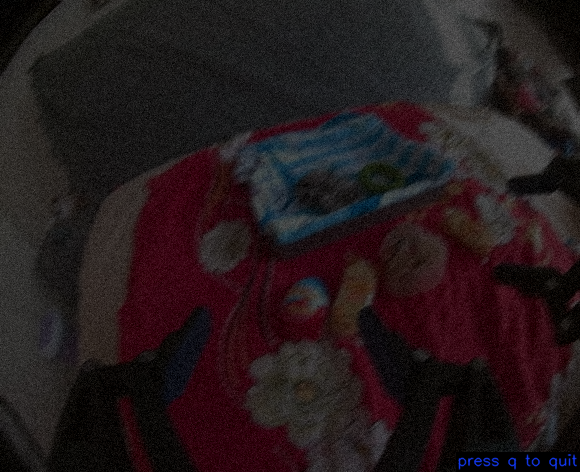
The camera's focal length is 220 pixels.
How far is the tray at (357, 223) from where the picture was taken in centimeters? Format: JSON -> {"estimate_cm": 28.5}
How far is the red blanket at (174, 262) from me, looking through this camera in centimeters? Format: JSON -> {"estimate_cm": 29.9}
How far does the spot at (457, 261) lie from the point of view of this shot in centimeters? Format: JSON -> {"estimate_cm": 24.2}
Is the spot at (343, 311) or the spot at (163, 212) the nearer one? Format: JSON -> {"estimate": "spot at (343, 311)"}
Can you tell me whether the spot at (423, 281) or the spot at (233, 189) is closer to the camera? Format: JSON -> {"estimate": "spot at (423, 281)"}
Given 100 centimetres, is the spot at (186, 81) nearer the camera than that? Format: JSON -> {"estimate": true}
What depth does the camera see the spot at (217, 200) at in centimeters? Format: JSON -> {"estimate_cm": 37.3}
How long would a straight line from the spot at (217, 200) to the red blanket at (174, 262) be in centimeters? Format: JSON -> {"estimate_cm": 13.5}
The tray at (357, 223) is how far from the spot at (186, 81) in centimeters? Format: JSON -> {"estimate_cm": 54.1}
